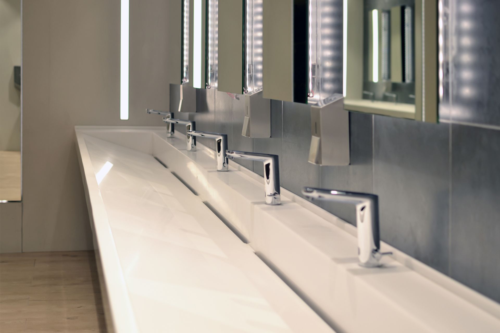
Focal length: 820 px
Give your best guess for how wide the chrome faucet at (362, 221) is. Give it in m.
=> 0.05 m
